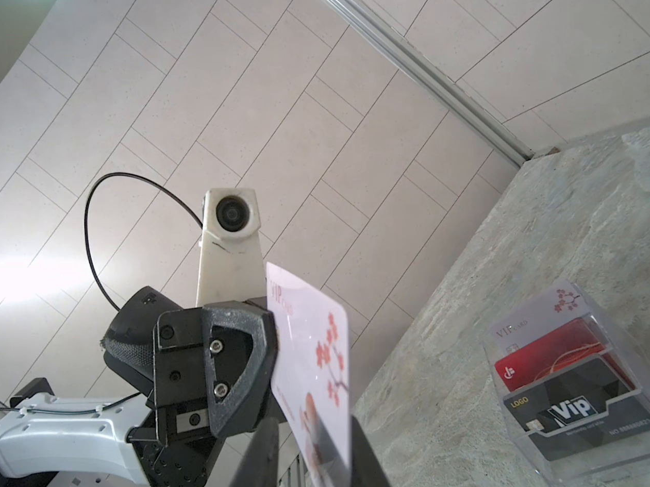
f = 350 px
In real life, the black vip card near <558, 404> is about 8.3 cm long.
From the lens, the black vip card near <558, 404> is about 28.2 cm away.
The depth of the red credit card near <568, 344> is 28.9 cm.
